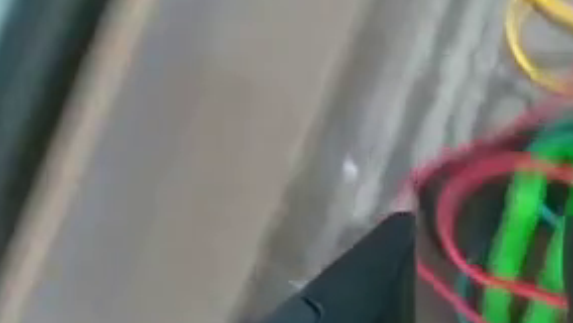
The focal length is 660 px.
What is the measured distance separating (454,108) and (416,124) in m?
0.011

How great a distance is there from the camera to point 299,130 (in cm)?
17.9

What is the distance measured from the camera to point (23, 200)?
202 mm

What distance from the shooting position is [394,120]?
17.1 cm

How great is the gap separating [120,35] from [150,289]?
0.238ft

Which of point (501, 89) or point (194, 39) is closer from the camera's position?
point (501, 89)

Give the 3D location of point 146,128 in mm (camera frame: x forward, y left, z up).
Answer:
(196, 38, 10)

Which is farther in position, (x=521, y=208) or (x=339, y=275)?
(x=521, y=208)

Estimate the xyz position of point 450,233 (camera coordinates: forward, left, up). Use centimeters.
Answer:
(15.5, -4.0, -1.7)

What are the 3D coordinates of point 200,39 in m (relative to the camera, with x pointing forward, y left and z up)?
(0.192, 0.023, 0.035)

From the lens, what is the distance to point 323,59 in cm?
17.8

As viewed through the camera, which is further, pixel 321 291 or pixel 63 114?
pixel 63 114

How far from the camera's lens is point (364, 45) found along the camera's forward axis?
0.175m

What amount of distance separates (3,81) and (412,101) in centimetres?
11.7

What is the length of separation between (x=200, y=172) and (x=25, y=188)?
50 millimetres

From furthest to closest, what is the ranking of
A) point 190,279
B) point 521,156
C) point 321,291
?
point 190,279 → point 521,156 → point 321,291

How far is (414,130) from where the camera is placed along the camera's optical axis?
0.169 metres

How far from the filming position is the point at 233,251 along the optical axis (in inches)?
7.27

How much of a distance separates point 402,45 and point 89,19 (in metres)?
0.091

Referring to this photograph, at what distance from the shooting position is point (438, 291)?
0.160m

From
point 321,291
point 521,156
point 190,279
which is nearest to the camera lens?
point 321,291

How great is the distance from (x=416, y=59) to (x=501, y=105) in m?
0.026

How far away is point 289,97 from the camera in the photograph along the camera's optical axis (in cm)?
18.1
